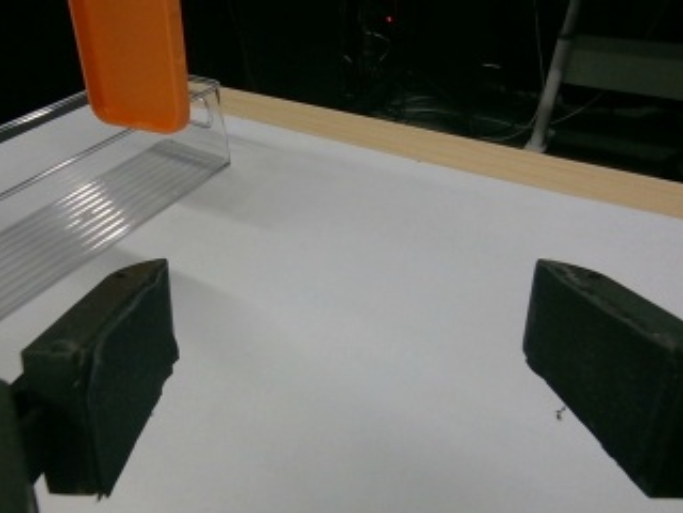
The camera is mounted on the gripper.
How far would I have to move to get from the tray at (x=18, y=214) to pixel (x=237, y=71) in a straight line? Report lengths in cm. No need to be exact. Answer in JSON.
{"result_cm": 129}

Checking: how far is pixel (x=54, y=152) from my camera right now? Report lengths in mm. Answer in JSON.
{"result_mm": 442}

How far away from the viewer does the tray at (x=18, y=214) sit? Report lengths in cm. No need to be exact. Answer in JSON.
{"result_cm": 36}

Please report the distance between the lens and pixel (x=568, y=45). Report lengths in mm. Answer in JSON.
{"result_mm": 1410}

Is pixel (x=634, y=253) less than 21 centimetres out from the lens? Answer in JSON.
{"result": false}

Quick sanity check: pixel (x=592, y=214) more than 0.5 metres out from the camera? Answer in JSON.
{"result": false}

